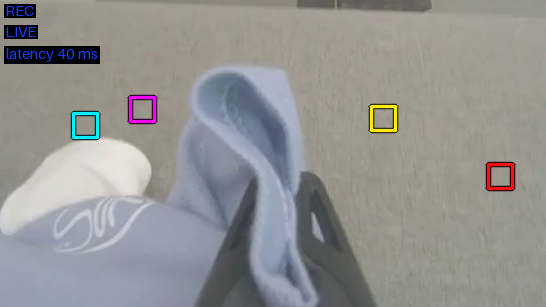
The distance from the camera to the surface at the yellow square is 26.3 cm.
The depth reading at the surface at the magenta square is 27.3 cm.
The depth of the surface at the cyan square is 26.7 cm.
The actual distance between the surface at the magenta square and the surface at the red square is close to 21.3 cm.
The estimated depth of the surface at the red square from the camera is 24.2 cm.
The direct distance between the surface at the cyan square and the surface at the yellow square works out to 18.2 cm.
